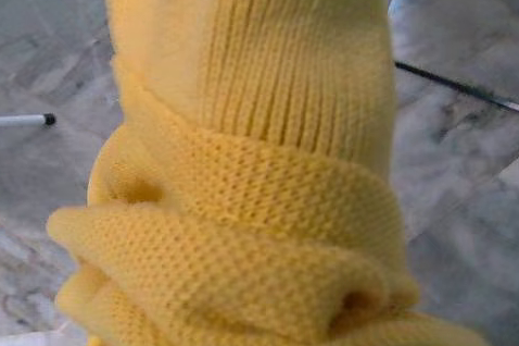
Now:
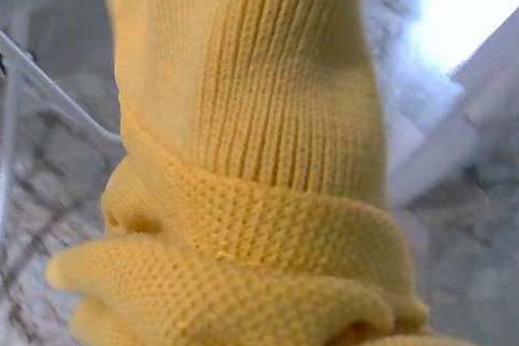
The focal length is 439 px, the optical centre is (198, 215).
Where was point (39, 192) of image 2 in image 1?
out of view
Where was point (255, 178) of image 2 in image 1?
moved
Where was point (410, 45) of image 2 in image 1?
out of view
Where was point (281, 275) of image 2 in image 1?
moved
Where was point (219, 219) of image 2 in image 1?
moved
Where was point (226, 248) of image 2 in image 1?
moved
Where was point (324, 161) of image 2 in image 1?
moved
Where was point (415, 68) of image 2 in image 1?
hidden
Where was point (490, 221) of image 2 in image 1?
hidden
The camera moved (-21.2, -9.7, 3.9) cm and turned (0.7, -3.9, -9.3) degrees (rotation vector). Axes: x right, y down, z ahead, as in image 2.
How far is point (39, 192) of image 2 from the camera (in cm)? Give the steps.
Same point in image 1: out of view, so can't triangulate
Depth: about 94.6 cm
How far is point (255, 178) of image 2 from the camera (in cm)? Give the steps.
Same point in image 1: it moved, so can't triangulate
Depth: about 5.7 cm
